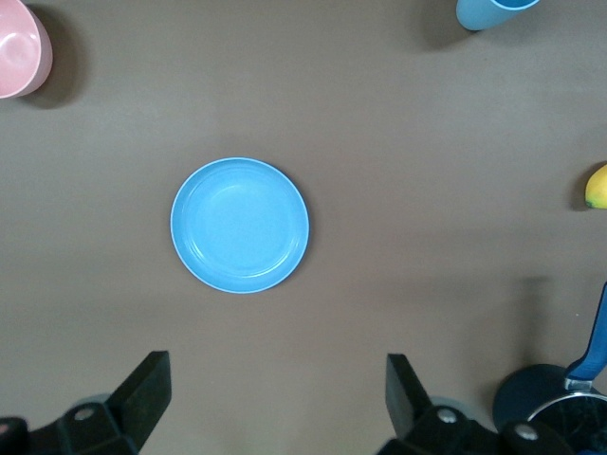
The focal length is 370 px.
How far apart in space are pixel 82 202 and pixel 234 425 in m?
0.43

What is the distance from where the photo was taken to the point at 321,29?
498mm

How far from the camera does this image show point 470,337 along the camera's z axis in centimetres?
57.8

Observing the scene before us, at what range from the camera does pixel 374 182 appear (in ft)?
1.76

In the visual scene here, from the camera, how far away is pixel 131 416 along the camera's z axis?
0.381 feet

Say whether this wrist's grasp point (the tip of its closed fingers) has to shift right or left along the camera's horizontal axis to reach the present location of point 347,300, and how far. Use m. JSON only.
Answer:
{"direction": "right", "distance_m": 0.075}

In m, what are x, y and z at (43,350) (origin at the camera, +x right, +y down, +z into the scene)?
(-0.430, 0.199, 0.594)

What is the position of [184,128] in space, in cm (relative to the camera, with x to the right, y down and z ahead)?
(-17.4, -14.5, 52.6)

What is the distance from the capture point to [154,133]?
1.731 ft

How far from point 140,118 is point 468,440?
555mm

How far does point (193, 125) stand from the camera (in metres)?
0.53

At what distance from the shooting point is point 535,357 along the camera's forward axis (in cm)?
58.2

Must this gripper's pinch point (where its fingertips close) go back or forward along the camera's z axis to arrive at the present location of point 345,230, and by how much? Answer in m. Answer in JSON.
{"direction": "forward", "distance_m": 0.386}

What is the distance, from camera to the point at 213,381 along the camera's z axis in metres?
0.60

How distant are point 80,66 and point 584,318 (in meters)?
0.84

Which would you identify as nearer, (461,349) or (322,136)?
(322,136)

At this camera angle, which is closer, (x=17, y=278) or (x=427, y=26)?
(x=427, y=26)

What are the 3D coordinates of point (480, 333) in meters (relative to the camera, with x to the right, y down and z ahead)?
(0.275, 0.165, 0.576)

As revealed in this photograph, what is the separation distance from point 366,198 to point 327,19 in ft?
0.83

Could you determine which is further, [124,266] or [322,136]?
[124,266]

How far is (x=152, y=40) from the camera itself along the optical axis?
1.654 feet

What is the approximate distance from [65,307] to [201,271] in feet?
0.77

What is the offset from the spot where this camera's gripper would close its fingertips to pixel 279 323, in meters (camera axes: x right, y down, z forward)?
(-0.031, 0.090, 0.415)

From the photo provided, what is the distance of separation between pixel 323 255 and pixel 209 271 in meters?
0.17

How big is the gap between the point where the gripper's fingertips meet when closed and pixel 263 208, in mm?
391
